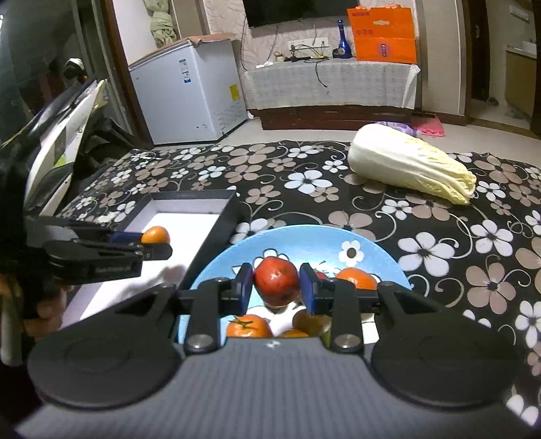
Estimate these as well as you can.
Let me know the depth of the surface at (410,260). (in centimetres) about 24.6 cm
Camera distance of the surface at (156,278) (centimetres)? about 28.9 cm
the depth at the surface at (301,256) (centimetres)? about 26.9 cm
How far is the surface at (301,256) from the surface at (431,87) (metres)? about 2.002 m
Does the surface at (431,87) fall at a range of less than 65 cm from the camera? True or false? false
